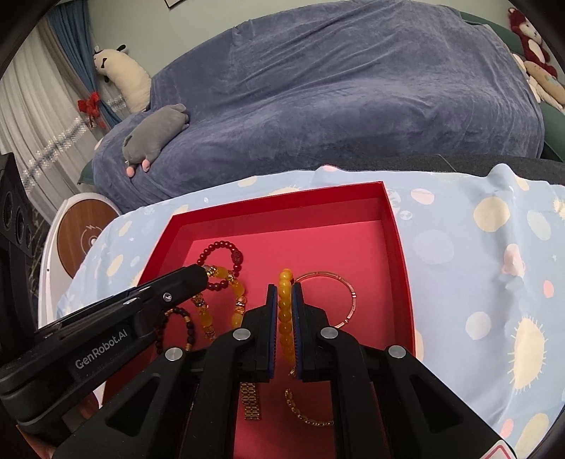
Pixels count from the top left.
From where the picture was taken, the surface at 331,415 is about 111 mm away.
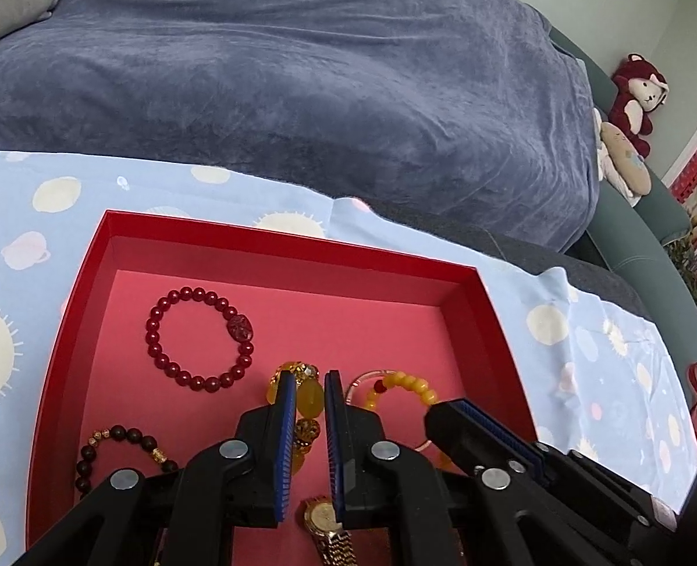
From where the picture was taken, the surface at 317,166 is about 712 mm away.
